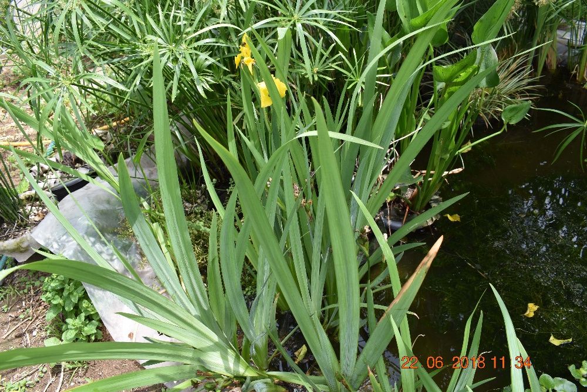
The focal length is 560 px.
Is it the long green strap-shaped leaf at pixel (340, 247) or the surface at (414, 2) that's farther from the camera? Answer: the surface at (414, 2)
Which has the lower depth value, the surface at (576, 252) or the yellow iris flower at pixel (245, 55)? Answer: the yellow iris flower at pixel (245, 55)
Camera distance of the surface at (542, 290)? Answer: 208 cm
